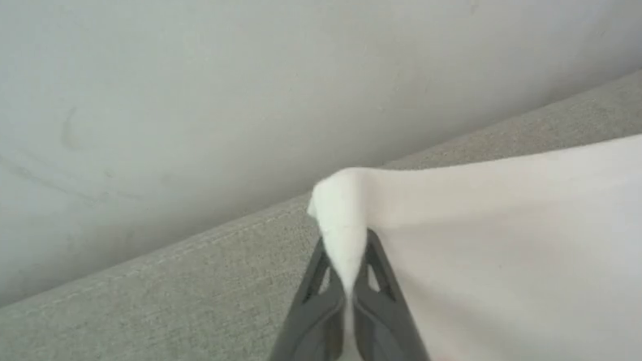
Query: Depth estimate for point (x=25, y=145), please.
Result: around 25.6 cm
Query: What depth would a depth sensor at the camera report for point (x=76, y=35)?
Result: around 20.5 cm
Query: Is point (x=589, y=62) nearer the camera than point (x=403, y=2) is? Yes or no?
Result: no
